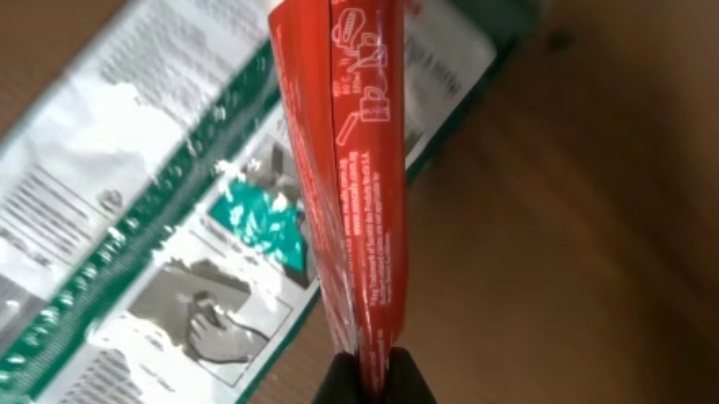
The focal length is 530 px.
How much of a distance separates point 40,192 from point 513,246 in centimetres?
19.9

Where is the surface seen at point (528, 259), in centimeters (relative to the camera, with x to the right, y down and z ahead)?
(7.9, 2.7, 24.7)

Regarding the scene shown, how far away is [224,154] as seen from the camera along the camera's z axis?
0.208 metres

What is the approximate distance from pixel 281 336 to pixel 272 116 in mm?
88

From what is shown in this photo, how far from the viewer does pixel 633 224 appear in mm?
258

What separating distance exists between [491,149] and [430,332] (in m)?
0.088

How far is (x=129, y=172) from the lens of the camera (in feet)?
0.670

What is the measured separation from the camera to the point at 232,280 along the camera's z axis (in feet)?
0.683

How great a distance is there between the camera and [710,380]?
0.264 meters

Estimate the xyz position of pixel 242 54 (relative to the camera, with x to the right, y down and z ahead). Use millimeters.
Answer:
(-46, -58, 211)

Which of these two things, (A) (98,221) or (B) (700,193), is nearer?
(A) (98,221)

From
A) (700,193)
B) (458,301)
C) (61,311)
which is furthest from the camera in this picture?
(700,193)

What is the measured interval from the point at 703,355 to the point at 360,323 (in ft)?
0.840

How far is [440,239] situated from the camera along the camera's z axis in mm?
239

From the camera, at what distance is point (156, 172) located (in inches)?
8.09

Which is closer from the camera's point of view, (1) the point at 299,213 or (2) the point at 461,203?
(1) the point at 299,213

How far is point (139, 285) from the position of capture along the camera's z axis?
20.3cm

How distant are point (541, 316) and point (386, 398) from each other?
0.628 ft

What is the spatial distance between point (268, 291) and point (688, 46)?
9.50 inches

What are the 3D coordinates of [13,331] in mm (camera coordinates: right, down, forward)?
(-127, 47, 194)

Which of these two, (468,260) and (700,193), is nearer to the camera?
(468,260)

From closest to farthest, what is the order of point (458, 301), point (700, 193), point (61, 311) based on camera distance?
point (61, 311)
point (458, 301)
point (700, 193)

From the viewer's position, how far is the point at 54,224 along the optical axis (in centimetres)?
19.8
